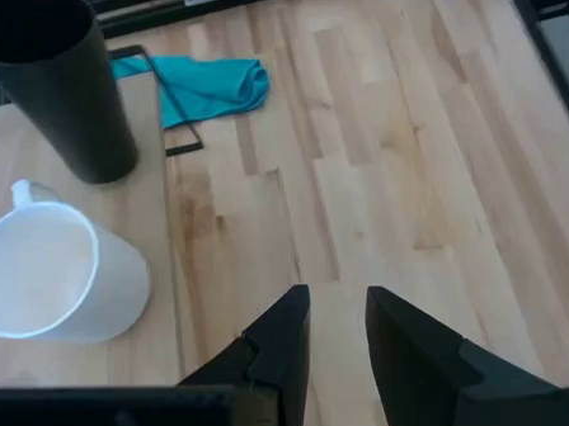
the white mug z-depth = 289mm
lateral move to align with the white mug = left 192mm
